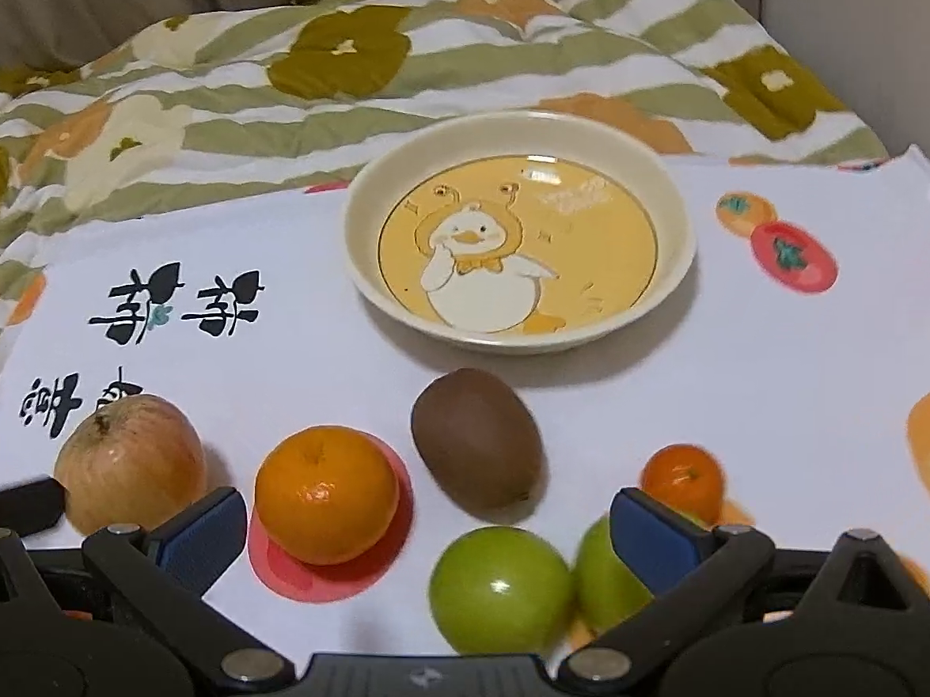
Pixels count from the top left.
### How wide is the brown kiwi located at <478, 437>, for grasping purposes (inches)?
It's about 1.9 inches across.

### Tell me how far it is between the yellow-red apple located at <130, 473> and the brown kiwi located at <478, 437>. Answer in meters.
Estimated: 0.142 meters.

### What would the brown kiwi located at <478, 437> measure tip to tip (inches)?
Roughly 2.8 inches at its longest.

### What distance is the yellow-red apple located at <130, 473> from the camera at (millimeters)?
Roughly 214 millimeters.

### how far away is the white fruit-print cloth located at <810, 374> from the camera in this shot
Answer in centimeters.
It's 25.9 centimeters away.

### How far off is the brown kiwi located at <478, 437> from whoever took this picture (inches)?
That's 9.2 inches.

